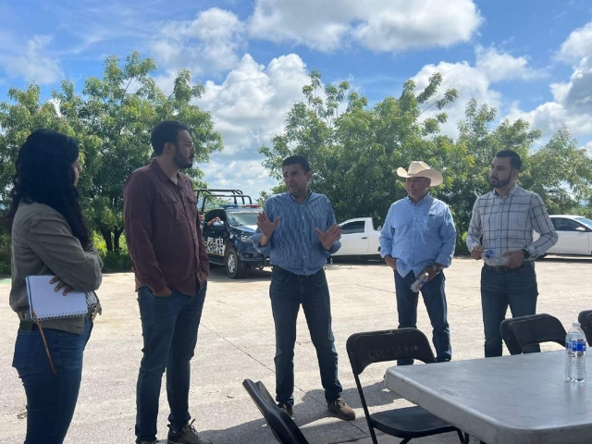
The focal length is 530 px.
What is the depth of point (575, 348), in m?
2.359
